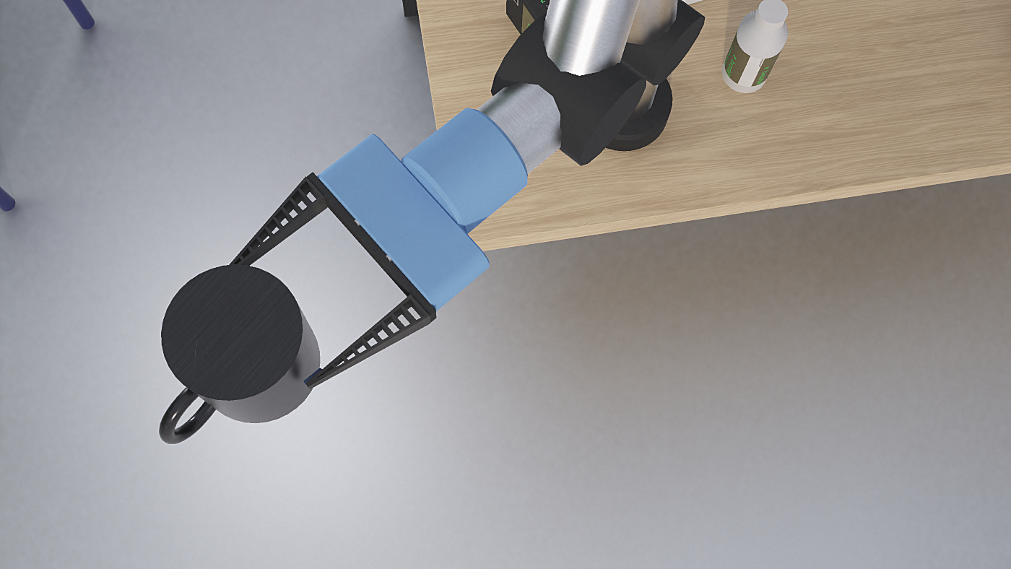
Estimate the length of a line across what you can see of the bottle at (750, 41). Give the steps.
Real span: about 4.9 cm
Opposite edges: (735, 34), (777, 55)
Span in the image = sqrt((777 - 735)^2 + (55 - 34)^2) = 47 px
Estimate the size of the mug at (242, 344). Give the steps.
Real span: about 9.1 cm
Opposite edges: (167, 362), (310, 328)
Span in the image = sqrt((310 - 167)^2 + (362 - 328)^2) = 147 px
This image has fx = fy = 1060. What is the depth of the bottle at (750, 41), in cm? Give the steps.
Depth = focal length * real span / span in the image = 1060 * 4.9 / 47 = 110.5 cm
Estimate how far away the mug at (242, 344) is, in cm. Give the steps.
Depth = focal length * real span / span in the image = 1060 * 9.1 / 147 = 65.6 cm
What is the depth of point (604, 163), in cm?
115.7
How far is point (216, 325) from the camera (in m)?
0.676
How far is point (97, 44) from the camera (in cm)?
198.7
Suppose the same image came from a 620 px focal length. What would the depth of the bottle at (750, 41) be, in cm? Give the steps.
Depth = focal length * real span / span in the image = 620 * 4.9 / 47 = 64.6 cm
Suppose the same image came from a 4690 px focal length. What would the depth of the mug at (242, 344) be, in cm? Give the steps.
Depth = focal length * real span / span in the image = 4690 * 9.1 / 147 = 290.3 cm
